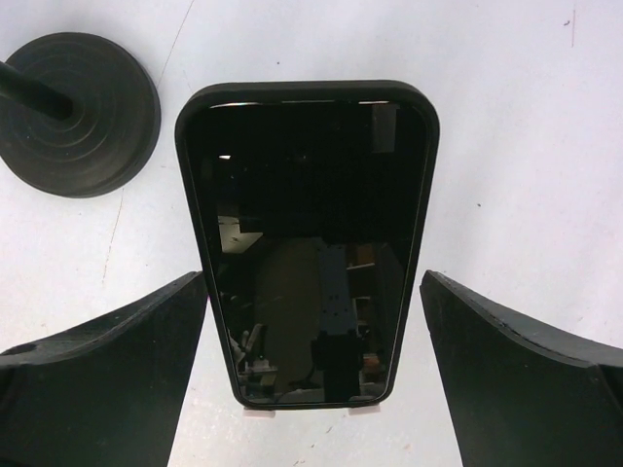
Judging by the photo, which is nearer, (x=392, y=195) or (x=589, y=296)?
(x=392, y=195)

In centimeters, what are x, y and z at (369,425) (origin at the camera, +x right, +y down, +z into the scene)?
(3.7, 13.0, 25.9)

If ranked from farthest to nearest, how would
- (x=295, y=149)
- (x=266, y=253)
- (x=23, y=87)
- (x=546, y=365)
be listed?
(x=23, y=87) > (x=266, y=253) > (x=295, y=149) > (x=546, y=365)

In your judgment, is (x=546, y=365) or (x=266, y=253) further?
(x=266, y=253)

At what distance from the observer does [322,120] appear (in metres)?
0.107

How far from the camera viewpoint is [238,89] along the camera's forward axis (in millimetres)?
103

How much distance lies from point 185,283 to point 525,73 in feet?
0.886

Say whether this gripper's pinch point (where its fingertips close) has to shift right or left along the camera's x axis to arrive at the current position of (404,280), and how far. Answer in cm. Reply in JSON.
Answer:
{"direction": "right", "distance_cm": 3.4}

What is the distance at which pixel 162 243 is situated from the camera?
0.261 m

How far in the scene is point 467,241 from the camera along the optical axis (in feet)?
0.863

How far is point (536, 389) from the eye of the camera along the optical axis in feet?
0.234

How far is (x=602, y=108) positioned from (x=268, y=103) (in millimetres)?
275

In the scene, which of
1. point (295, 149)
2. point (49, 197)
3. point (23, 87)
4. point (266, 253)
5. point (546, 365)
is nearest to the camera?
point (546, 365)

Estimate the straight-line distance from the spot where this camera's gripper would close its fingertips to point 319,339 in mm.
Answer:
27

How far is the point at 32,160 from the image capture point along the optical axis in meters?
0.249

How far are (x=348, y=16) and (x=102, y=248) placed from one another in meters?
0.236

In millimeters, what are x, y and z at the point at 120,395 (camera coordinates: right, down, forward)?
(-44, 36, 85)

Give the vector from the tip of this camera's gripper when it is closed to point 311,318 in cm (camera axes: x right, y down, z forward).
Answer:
(0.0, 1.6, 0.2)

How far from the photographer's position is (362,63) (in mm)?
265

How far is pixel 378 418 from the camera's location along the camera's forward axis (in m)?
0.259

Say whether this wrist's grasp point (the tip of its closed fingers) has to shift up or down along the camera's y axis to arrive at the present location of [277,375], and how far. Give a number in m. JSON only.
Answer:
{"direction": "down", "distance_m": 0.045}

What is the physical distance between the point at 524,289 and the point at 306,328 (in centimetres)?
18.4

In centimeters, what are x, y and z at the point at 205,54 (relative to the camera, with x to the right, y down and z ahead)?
(-7.7, -12.7, 26.4)

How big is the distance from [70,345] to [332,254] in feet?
0.265

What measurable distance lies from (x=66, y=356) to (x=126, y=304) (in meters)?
0.208

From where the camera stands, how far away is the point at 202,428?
0.258 m

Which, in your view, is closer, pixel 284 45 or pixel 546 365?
pixel 546 365
